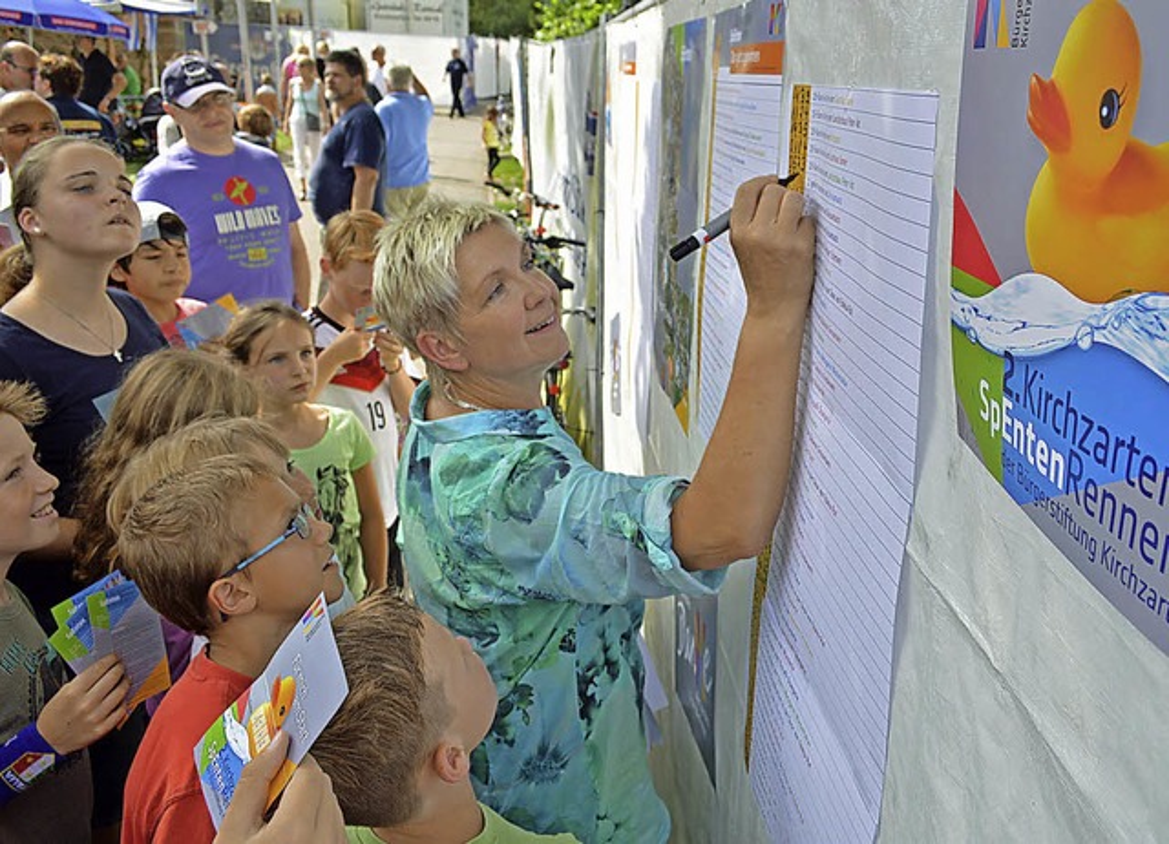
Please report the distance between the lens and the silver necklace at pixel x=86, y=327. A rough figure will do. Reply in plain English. The camera's distance to the silver necklace at pixel x=86, y=327 comes out to 2.3 m.
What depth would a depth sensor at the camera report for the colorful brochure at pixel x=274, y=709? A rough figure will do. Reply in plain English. The colorful brochure at pixel x=274, y=709 has a depth from the camera of 1.3 m.
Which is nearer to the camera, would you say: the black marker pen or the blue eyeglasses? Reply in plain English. Between the black marker pen and the blue eyeglasses, the lens is nearest to the black marker pen.
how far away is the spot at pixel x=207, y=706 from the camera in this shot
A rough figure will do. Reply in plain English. In this image, the depth of the spot at pixel x=207, y=706 is roughly 1.7 m.
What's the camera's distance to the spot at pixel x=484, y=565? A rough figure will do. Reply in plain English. The depth of the spot at pixel x=484, y=565 is 1.6 m.
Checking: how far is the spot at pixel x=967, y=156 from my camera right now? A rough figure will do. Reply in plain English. From the lens, the spot at pixel x=967, y=156 is about 1.1 m away.
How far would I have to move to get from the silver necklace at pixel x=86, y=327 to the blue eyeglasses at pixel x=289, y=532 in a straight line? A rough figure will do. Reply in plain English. The direct distance between the silver necklace at pixel x=86, y=327 and the blue eyeglasses at pixel x=289, y=532 works out to 0.7 m.
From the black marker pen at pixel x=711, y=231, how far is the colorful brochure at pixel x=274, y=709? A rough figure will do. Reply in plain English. Straight-line distance, the black marker pen at pixel x=711, y=231 to the colorful brochure at pixel x=274, y=709: 0.6 m.
